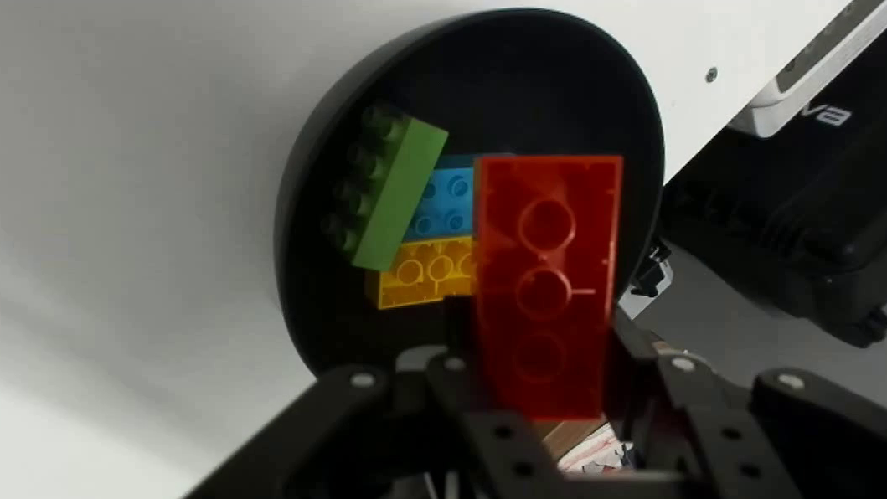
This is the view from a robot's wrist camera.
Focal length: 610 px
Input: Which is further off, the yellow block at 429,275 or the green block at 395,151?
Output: The yellow block.
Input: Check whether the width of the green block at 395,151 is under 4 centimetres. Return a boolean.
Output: True
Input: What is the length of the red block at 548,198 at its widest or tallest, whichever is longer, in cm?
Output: Roughly 6.2 centimetres.
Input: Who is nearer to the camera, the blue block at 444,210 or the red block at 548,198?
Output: The red block.
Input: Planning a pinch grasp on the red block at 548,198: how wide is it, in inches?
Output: Roughly 1.3 inches.
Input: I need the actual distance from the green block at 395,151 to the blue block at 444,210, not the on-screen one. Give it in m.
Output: Roughly 0.045 metres.
